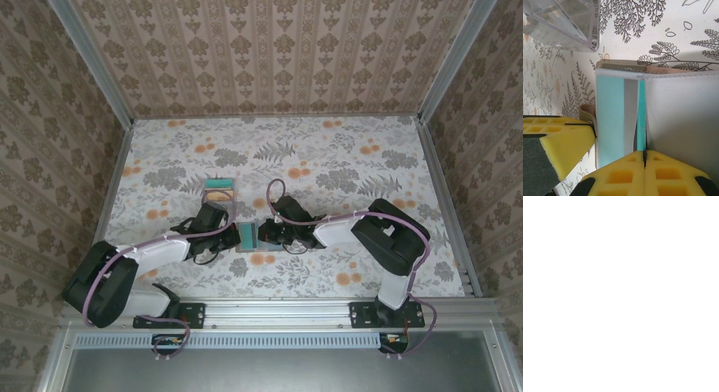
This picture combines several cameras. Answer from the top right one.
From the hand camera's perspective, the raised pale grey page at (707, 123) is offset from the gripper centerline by 0.032 m up.
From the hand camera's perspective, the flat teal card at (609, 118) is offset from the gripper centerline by 0.009 m up.
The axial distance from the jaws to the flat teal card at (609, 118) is 0.030 m.
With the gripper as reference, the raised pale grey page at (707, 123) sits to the right.
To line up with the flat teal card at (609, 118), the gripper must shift left.
